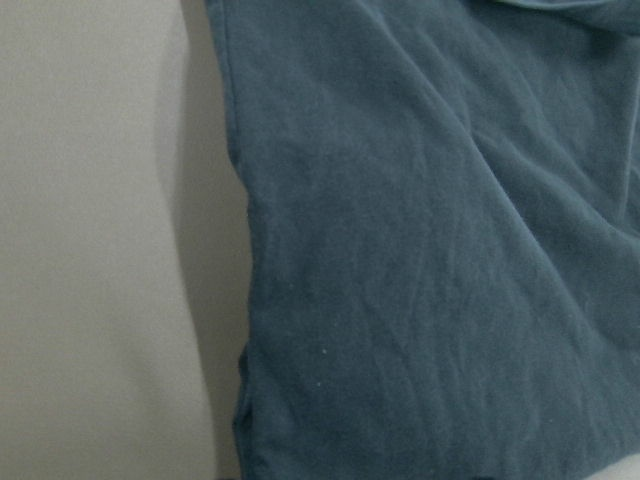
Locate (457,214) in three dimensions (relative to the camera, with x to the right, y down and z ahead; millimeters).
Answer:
(58, -12, 198)

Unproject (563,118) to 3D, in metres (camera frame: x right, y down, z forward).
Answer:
(0.128, -0.066, 0.245)

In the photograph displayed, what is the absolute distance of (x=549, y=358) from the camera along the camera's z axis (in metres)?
0.211

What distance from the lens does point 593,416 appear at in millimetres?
215

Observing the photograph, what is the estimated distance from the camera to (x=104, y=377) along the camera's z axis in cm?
14.3

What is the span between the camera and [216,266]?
16.2 cm

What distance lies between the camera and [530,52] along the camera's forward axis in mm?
241

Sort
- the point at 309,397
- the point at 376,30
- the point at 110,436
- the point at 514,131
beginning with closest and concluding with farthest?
the point at 110,436, the point at 309,397, the point at 376,30, the point at 514,131

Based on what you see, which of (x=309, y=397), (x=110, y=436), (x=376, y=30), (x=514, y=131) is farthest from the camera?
(x=514, y=131)

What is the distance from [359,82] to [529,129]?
96mm

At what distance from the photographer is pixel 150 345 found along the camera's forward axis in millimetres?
150

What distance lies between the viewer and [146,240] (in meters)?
0.155

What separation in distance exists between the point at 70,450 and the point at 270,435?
6.0 centimetres

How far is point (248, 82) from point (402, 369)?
0.405 ft

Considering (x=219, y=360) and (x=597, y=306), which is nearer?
(x=219, y=360)

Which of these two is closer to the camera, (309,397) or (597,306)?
(309,397)

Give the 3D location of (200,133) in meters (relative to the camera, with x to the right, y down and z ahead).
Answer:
(-0.044, -0.040, 0.169)

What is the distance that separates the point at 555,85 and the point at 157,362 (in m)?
0.236

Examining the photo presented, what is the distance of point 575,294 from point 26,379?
22.8 cm

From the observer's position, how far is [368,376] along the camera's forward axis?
0.172 metres

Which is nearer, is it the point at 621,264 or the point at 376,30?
the point at 376,30

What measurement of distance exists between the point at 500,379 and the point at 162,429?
0.136m

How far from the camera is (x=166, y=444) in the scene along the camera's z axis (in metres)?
0.146
